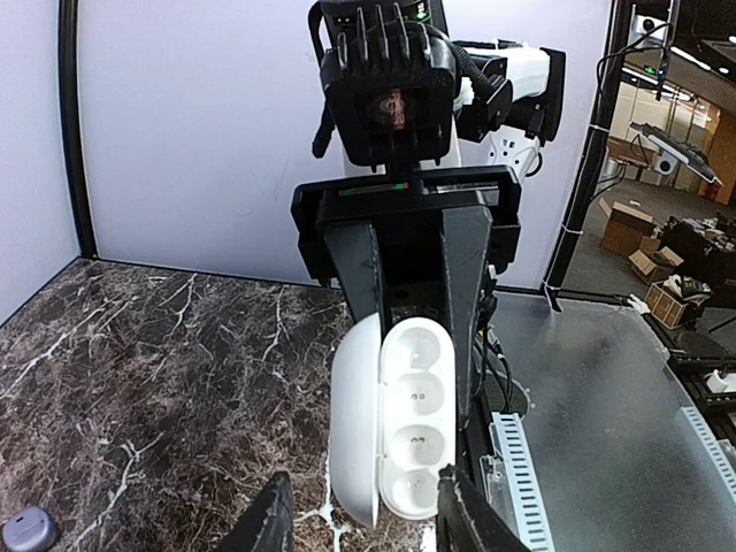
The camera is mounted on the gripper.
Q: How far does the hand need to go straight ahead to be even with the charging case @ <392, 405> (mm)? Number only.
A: 27
